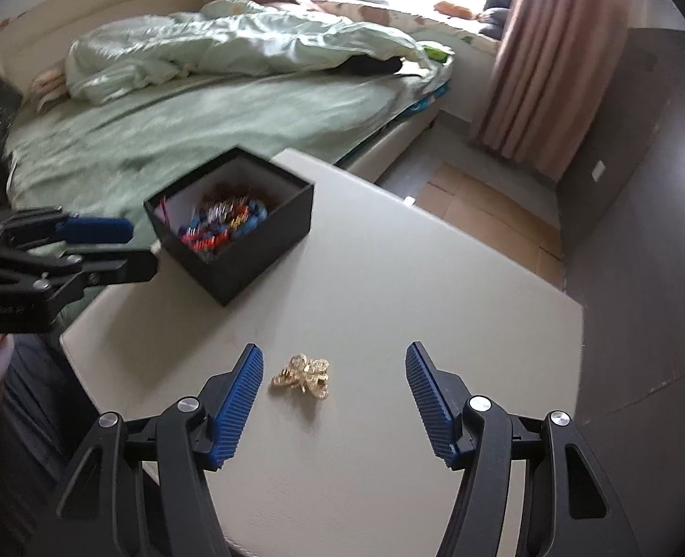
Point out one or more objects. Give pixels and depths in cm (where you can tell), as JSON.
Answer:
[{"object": "black box", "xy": [237, 235]}, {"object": "green bed", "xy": [190, 127], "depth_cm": 38.7}, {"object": "cream table", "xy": [426, 278], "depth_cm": 27.0}, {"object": "gold brooch", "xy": [304, 375], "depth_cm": 20.2}]

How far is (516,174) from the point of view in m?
1.33

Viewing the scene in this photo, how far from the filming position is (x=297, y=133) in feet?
1.34

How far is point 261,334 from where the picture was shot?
217 mm

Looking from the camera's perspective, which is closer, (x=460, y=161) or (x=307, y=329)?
(x=307, y=329)

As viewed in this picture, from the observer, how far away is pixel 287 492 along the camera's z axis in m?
0.15

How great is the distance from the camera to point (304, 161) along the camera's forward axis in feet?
1.16

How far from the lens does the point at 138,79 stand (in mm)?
534

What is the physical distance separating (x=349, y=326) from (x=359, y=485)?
0.12 meters

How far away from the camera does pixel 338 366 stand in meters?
0.21

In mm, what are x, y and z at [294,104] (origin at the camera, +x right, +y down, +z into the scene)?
(-87, -322, 467)

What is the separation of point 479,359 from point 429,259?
0.365 feet

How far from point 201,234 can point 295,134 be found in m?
0.27

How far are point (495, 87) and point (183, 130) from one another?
1450 millimetres

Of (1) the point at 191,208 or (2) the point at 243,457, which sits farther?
(1) the point at 191,208

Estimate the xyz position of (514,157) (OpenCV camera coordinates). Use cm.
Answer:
(95.4, -65.8, 130.4)

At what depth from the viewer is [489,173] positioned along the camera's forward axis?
126.9cm

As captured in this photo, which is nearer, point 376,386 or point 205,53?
point 376,386
